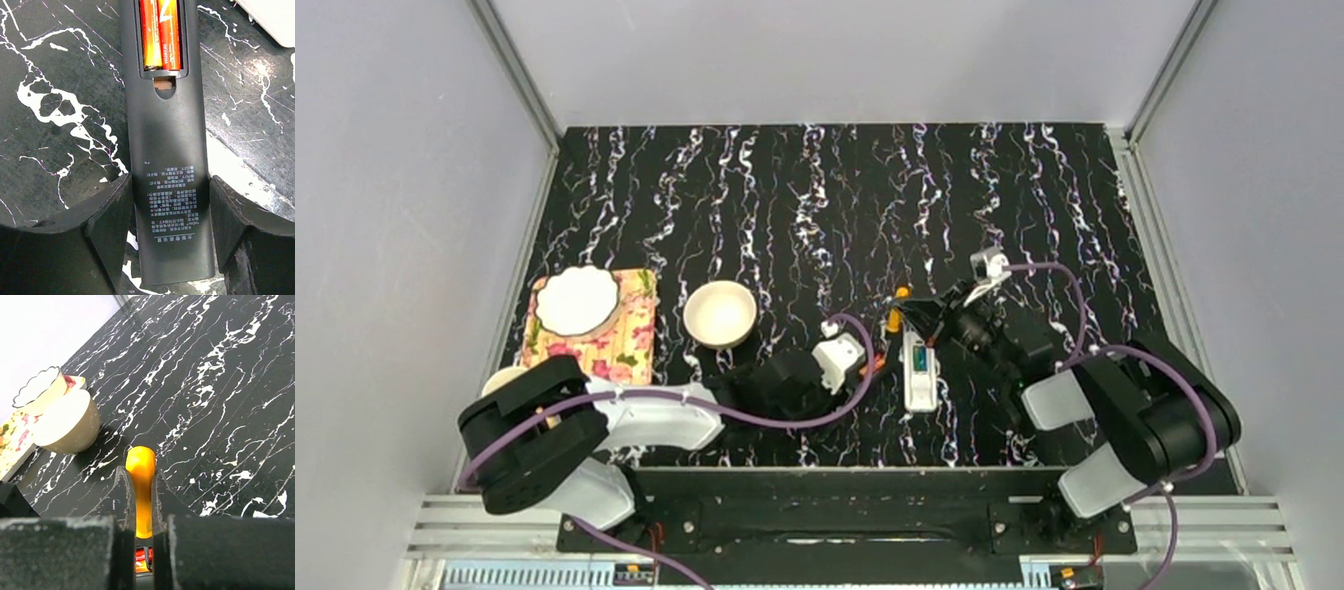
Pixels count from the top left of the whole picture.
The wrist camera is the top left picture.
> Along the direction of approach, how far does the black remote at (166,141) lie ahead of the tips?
1 centimetre.
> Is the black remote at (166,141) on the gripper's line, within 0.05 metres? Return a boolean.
True
